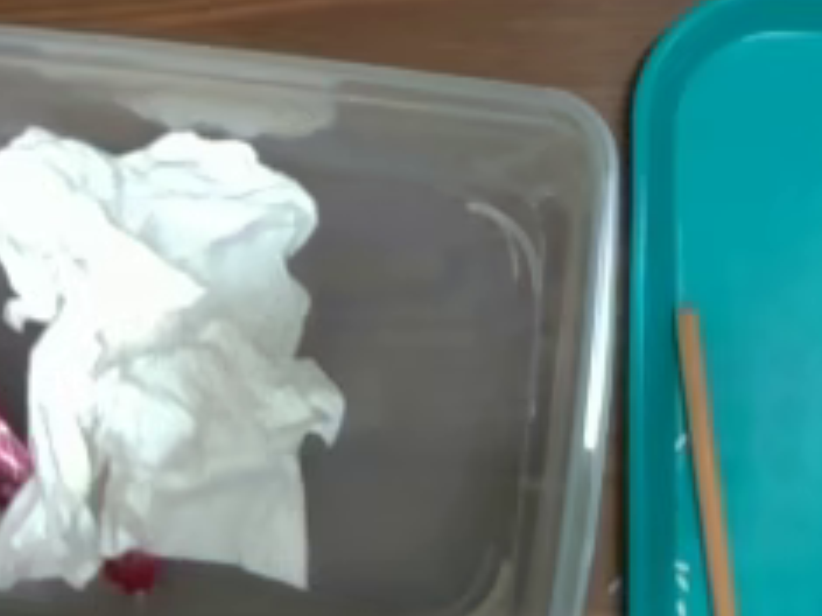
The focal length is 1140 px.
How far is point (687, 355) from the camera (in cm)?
38.2
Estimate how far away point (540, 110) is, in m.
0.293
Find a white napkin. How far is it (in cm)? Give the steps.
Location: (159, 358)
Endpoints: (150, 145), (150, 554)
Apparent size = 554 - 145 = 409 px
Real size ≈ 12.7 cm
Distance = focal length · real size / apparent size = 1140 · 12.7 / 409 = 35.4 cm
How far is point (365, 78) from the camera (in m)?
0.302
